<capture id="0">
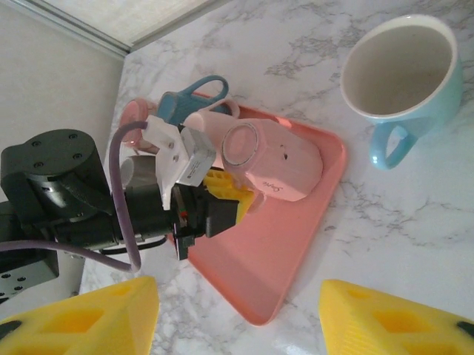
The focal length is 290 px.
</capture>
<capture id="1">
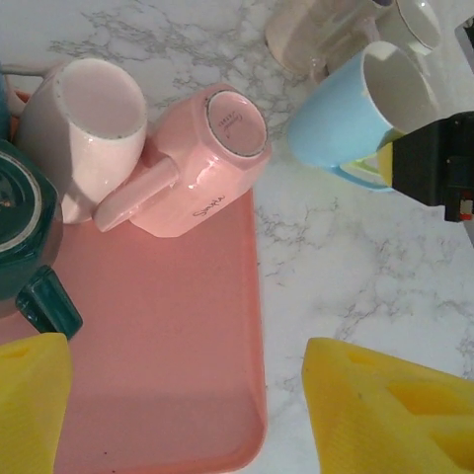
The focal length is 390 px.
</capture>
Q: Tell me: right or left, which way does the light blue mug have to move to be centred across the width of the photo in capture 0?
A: Left.
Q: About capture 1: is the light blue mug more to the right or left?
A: Right.
